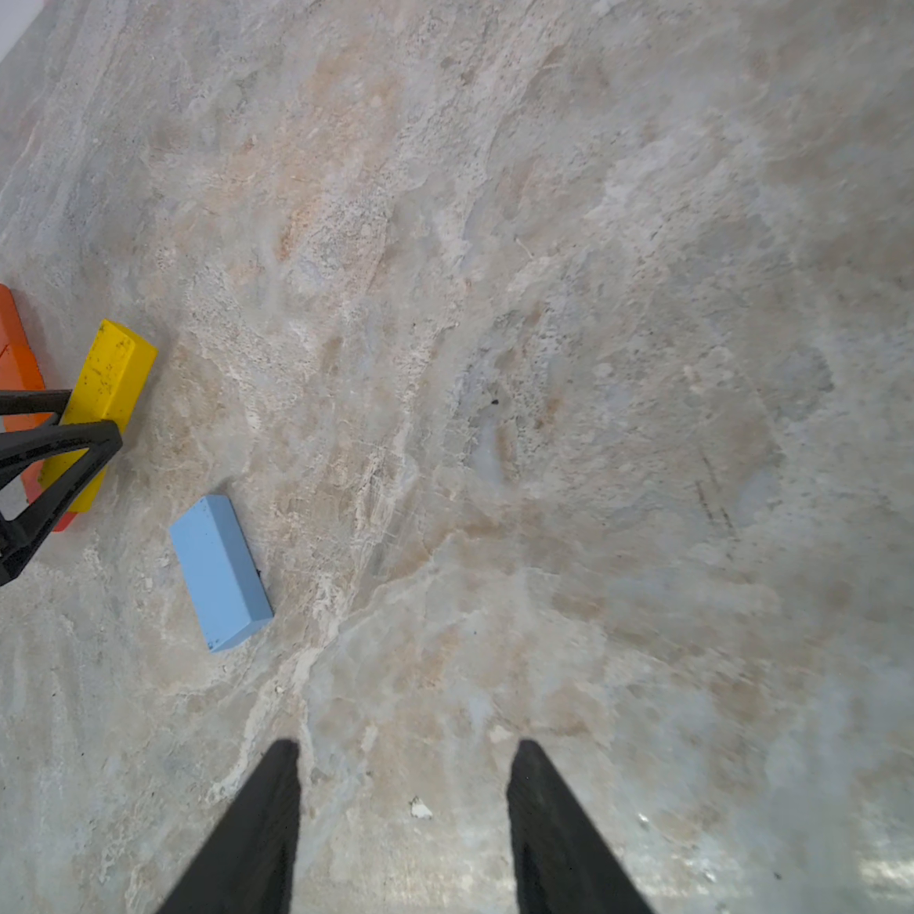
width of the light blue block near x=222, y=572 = 3.3 cm
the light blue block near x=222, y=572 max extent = 6.3 cm
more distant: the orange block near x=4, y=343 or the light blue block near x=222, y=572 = the orange block
